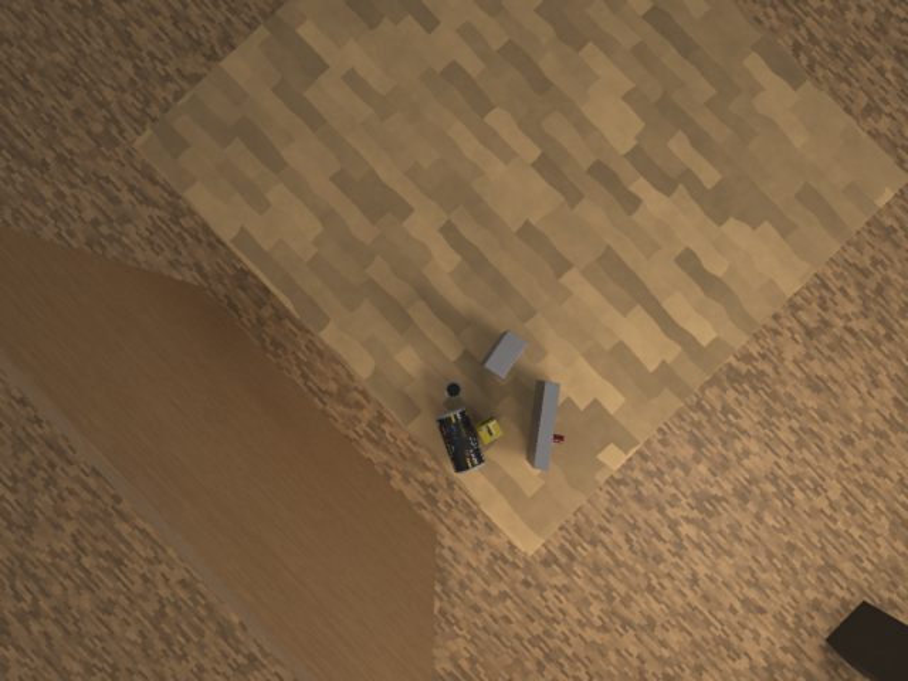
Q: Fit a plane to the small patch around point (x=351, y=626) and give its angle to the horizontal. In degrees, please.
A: 90
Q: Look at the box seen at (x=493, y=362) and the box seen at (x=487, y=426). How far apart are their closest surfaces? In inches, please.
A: 3.1
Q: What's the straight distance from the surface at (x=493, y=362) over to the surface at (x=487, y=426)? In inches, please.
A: 5.2
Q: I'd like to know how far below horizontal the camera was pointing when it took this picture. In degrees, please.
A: 88
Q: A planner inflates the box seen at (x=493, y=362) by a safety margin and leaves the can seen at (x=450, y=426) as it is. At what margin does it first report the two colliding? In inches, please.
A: 3.5
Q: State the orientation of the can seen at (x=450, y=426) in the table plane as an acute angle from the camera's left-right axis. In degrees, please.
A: 70
